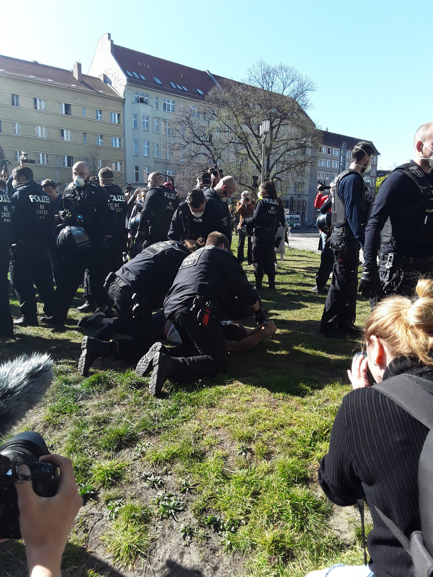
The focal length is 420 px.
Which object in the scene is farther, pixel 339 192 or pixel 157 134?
pixel 157 134

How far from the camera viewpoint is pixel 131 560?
204 centimetres

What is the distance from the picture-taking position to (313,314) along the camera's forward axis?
6680mm

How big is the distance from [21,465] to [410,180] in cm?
363

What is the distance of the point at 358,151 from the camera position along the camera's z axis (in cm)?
485

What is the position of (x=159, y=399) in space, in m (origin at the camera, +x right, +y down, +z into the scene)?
(-0.49, 0.96, 3.57)

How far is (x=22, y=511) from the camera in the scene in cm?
94

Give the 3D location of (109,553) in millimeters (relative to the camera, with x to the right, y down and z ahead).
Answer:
(-536, 1327, 2082)

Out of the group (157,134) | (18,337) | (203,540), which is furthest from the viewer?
(157,134)

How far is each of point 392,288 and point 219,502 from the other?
2.49 meters

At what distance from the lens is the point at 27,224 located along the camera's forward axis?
594cm

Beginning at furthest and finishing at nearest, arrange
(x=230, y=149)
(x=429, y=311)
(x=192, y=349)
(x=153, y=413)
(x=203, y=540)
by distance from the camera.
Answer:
(x=230, y=149), (x=192, y=349), (x=153, y=413), (x=203, y=540), (x=429, y=311)

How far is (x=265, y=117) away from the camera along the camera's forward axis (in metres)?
36.4

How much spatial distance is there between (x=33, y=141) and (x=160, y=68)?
2003 centimetres

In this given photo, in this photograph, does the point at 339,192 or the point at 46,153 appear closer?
the point at 339,192

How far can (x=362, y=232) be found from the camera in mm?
4742

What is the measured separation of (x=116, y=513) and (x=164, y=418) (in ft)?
3.21

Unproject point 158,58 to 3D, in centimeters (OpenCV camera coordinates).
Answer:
(-764, -3026, 5478)

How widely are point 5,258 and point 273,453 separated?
4.38 m

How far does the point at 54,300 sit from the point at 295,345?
3.67 meters

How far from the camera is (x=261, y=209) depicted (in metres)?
7.85

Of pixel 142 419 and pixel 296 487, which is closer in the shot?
pixel 296 487

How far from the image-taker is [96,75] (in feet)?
175
